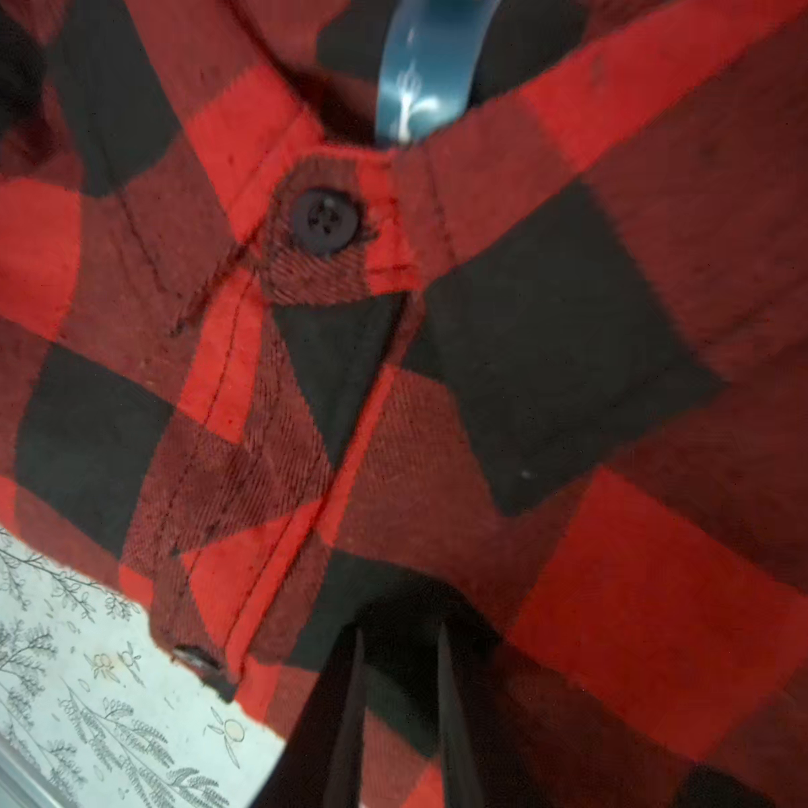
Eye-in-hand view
Please report the distance between the fingertips and the button placket at column 323, row 221.
8.2 cm
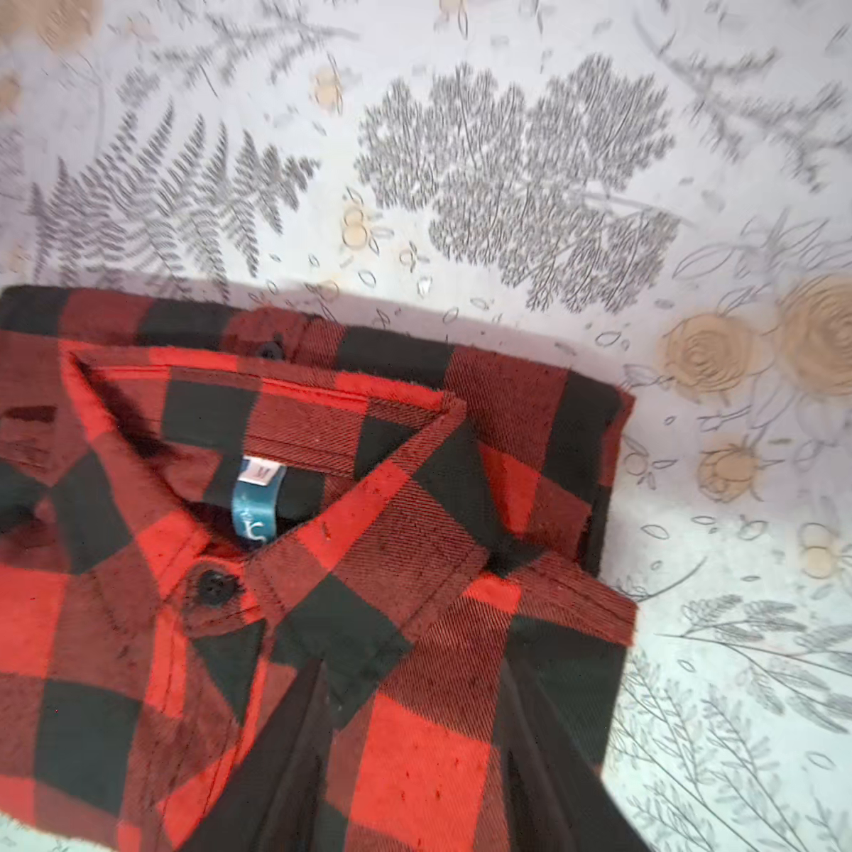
Please report the distance between the fingertips and the shirt at column 257, row 576.
7.6 cm
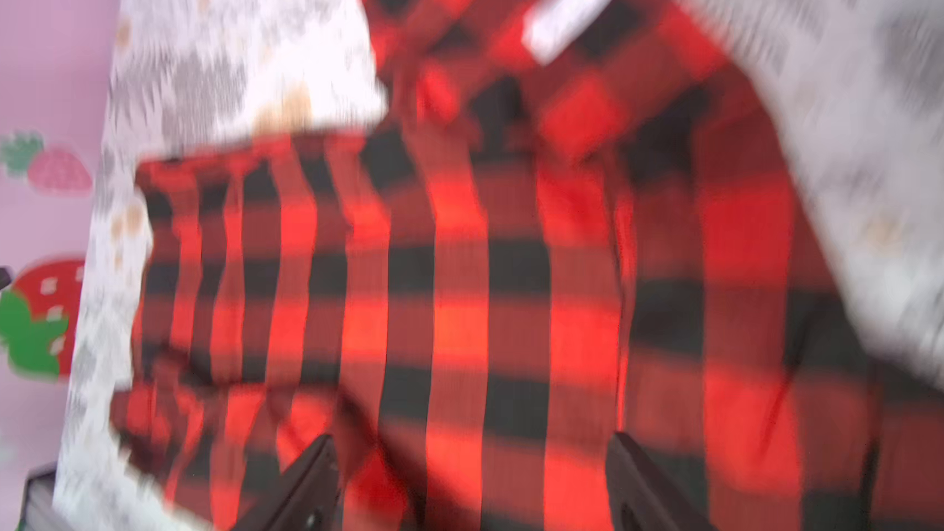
Please report the distance between the fingertips and the check cloth at column 465, row 296.
15.6 cm
